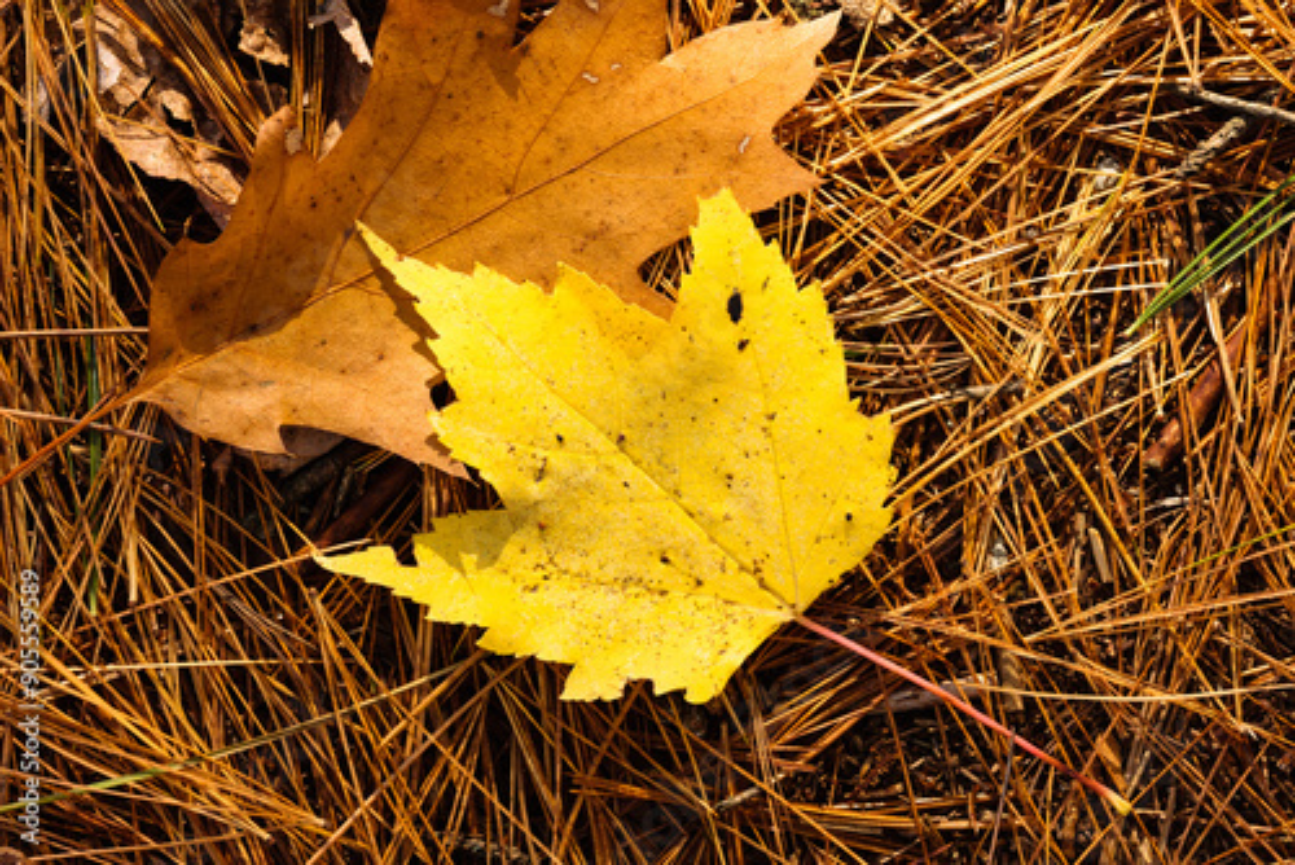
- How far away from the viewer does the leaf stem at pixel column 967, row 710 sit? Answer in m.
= 0.196
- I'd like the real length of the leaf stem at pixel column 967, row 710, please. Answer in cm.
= 6.0
